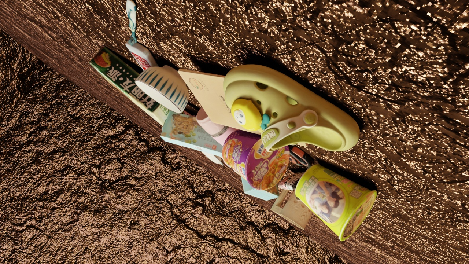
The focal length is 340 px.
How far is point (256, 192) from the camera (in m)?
1.008
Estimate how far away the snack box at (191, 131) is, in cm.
88.2
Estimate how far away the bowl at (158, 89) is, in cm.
71.1
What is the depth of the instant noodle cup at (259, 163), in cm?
66.1
